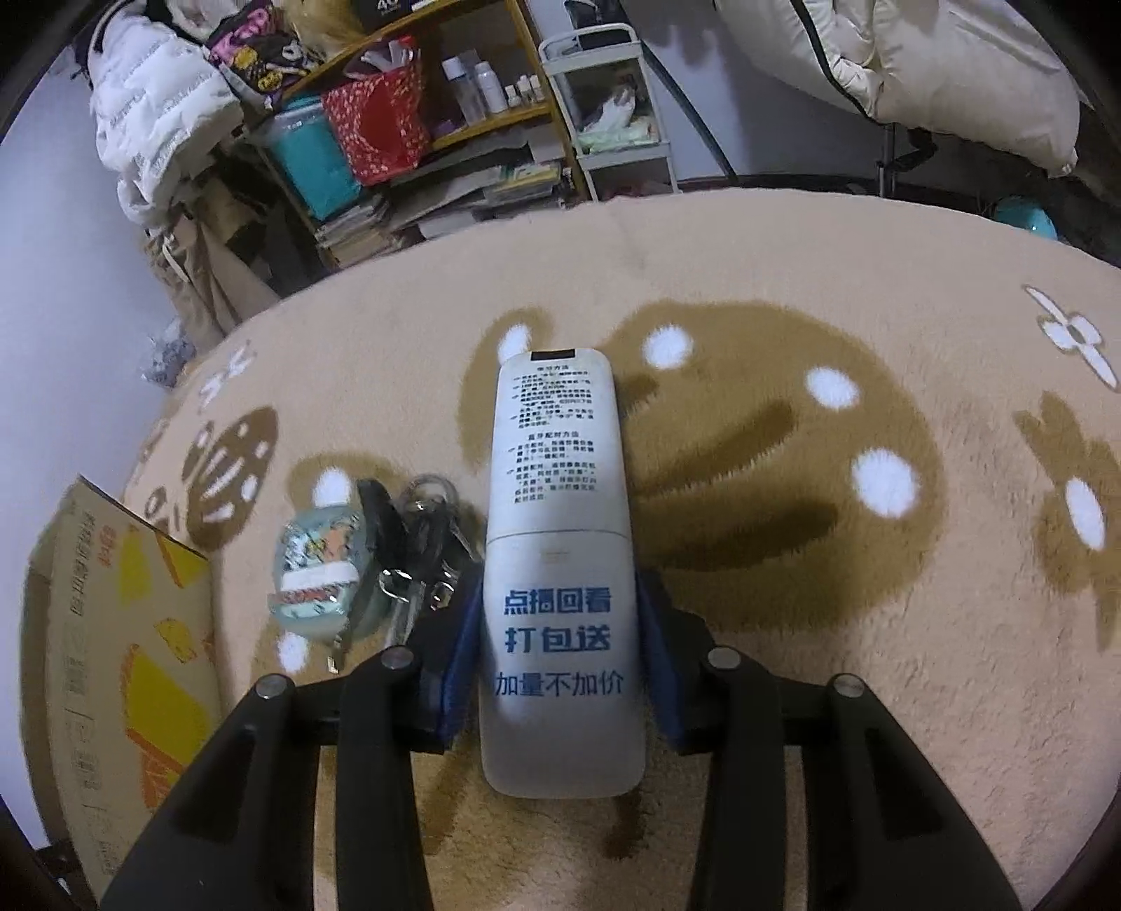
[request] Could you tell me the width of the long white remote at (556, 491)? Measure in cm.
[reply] Somewhere near 3.8 cm.
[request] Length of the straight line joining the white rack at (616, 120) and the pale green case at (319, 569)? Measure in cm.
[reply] Looks like 91.8 cm.
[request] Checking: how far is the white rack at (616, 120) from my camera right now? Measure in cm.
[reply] I'd estimate 65.8 cm.
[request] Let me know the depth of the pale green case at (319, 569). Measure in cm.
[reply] The camera is 14.7 cm from the pale green case at (319, 569).
